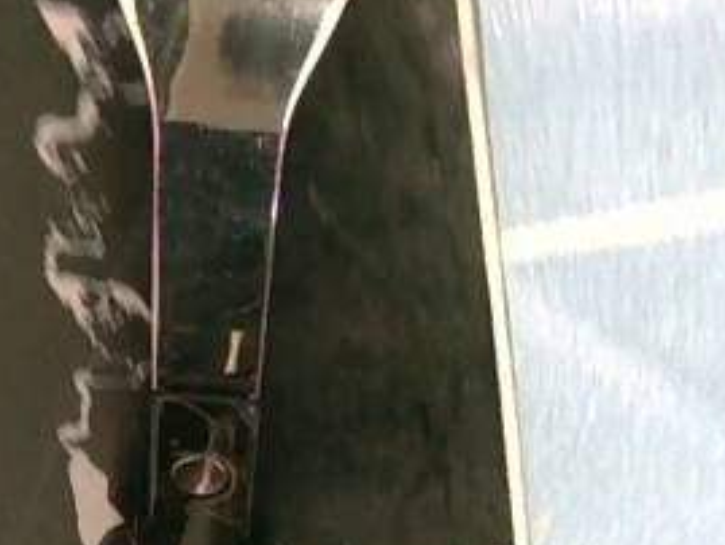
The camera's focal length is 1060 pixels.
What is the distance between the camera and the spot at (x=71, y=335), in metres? 0.119m.
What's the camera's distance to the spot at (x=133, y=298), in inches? 4.6in.
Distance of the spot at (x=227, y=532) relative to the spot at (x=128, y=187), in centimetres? 4.7cm.
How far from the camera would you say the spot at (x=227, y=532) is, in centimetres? 12.9cm.
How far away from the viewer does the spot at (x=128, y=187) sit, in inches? 4.2in.
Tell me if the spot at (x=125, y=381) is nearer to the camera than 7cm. No.
